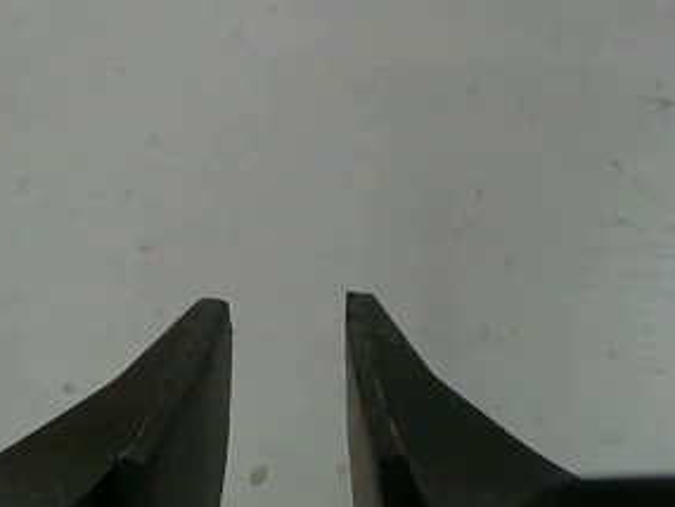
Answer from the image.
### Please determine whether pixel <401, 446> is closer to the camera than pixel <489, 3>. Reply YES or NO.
YES

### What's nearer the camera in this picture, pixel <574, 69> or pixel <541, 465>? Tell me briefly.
Pixel <541, 465> is in front.

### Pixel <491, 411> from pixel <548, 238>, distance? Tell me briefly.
It's about 4.5 cm.

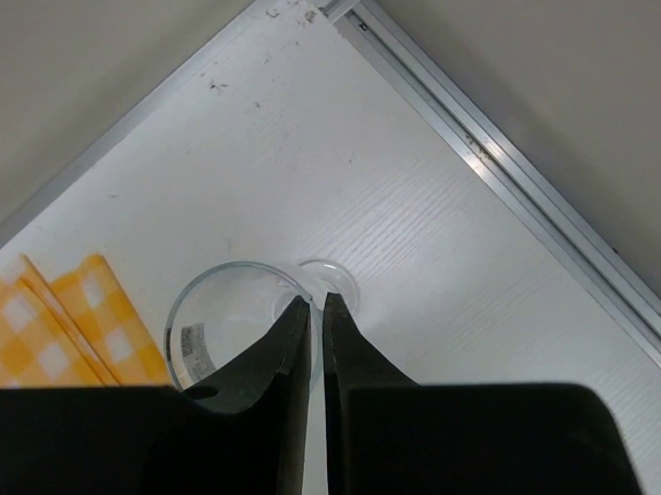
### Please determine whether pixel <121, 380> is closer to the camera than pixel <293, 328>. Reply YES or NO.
NO

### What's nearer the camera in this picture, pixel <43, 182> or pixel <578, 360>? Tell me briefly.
Pixel <578, 360> is in front.

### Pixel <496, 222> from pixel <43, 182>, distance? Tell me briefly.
It's about 40.3 cm.

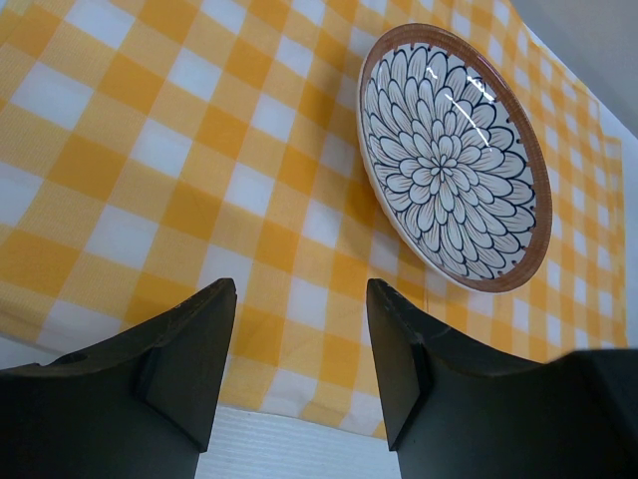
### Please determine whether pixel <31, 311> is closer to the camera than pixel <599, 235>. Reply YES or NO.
YES

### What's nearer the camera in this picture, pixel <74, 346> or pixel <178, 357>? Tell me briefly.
Pixel <178, 357> is in front.

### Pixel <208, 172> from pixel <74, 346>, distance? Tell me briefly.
It's about 10.4 cm.

